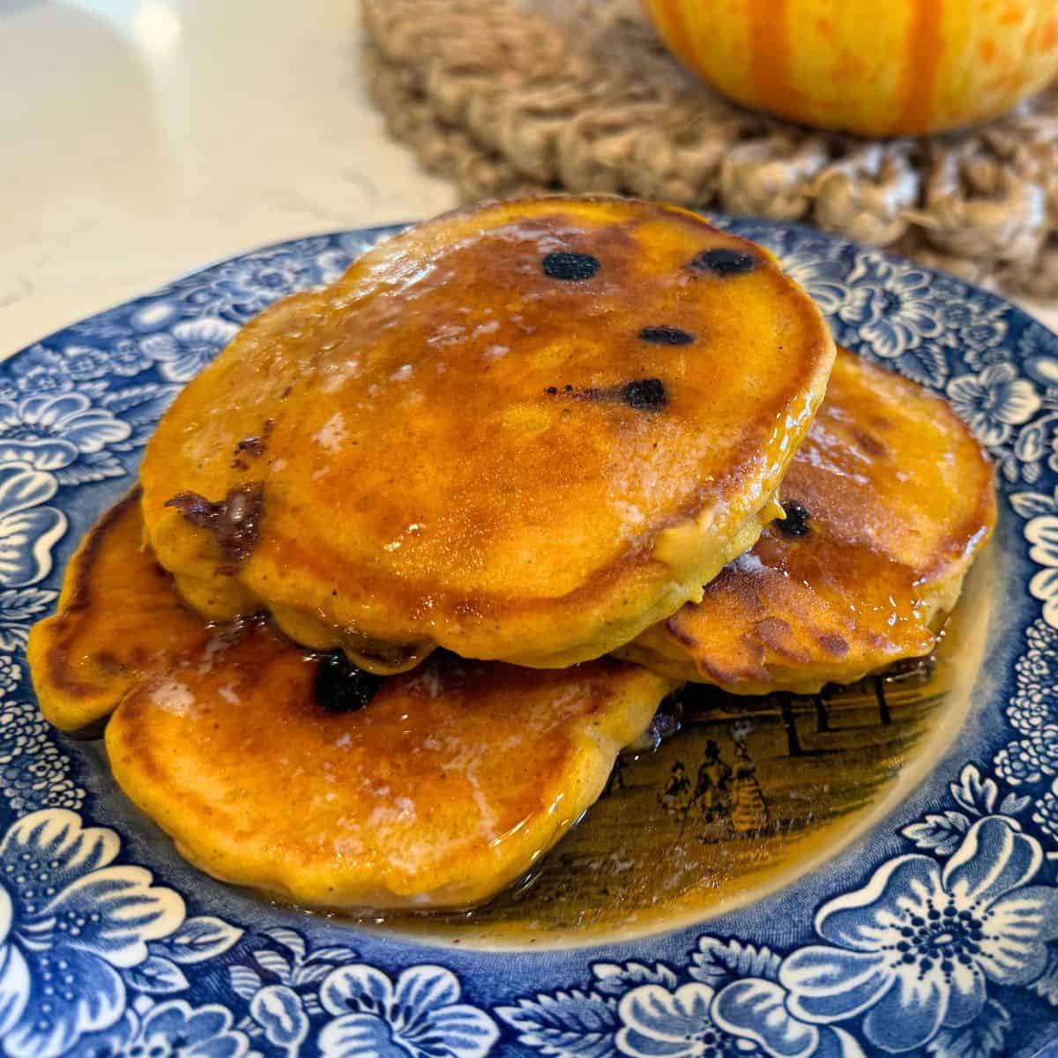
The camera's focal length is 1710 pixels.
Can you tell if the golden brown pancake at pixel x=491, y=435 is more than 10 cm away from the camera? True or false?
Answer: True
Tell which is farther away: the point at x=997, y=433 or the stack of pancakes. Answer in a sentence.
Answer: Of the point at x=997, y=433 and the stack of pancakes, the one with the larger depth is the point at x=997, y=433.
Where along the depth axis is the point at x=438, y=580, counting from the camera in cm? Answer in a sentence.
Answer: Judging by eye, the point at x=438, y=580 is 28.6 cm from the camera.
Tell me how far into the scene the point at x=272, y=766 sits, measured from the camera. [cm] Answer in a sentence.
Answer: Looking through the camera, the point at x=272, y=766 is about 29.1 cm away.
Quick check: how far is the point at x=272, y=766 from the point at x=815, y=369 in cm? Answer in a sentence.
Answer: The Euclidean distance from the point at x=272, y=766 to the point at x=815, y=369 measures 11.9 cm.
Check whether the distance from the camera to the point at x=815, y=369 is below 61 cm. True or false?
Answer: True
